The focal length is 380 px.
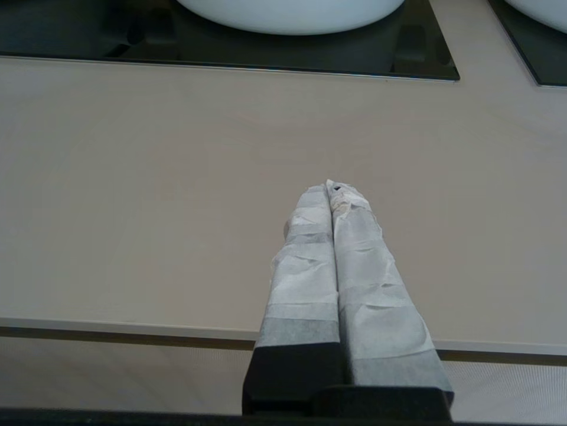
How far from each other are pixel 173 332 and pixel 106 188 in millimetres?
125

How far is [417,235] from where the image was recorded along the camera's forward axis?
255mm

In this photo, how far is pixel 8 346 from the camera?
0.717ft

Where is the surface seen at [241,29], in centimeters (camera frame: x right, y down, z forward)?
(-4.4, -19.4, 40.6)

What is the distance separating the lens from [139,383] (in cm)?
22.2

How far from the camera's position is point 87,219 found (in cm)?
26.3

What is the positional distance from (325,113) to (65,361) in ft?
0.849

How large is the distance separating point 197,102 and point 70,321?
8.02 inches

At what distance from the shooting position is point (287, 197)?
274 millimetres

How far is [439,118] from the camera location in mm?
327

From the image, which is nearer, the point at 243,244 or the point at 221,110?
the point at 243,244

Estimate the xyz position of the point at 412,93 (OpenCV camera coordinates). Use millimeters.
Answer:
(119, -110, 347)

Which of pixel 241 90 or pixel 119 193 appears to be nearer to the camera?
pixel 119 193

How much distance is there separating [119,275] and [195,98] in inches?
6.90

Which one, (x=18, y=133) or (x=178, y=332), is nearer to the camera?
(x=178, y=332)

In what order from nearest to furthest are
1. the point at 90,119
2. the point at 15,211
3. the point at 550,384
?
the point at 550,384 < the point at 15,211 < the point at 90,119

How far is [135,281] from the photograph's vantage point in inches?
9.25

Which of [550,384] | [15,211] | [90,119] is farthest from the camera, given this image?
[90,119]

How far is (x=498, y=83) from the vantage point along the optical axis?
1.176ft

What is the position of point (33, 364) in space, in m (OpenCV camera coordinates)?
(-0.143, 0.086, 0.221)

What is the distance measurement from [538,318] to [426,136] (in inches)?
6.36

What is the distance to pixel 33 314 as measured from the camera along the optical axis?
8.72 inches

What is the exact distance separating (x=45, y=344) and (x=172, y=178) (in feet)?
0.429
